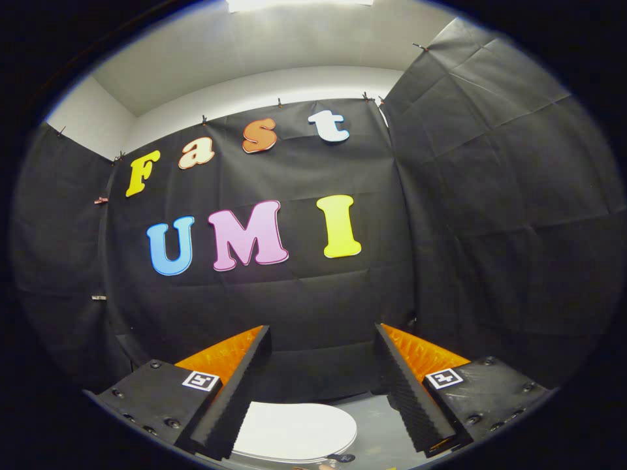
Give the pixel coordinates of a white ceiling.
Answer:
(266, 46)

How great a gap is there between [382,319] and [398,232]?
0.479m

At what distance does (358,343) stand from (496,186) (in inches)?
37.34

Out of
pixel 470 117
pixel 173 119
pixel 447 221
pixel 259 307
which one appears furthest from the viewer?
pixel 173 119

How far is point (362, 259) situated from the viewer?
2.982 feet

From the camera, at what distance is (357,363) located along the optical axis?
85.9cm

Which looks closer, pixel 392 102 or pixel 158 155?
pixel 392 102

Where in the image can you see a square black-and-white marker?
(200, 380)

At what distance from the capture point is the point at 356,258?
91.1 centimetres

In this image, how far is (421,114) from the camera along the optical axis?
673 millimetres

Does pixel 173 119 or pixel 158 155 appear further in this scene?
pixel 173 119

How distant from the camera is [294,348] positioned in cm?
87.4

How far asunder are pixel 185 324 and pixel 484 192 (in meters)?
1.476

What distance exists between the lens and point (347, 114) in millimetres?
1028

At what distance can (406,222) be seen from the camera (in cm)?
91.8

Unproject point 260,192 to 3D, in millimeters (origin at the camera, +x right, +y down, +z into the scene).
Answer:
(-256, -235, 969)

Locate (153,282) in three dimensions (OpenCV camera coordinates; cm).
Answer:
(-90.8, 30.1, 89.6)

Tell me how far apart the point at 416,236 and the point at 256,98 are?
193.6 cm

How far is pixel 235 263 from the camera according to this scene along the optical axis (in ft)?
3.039
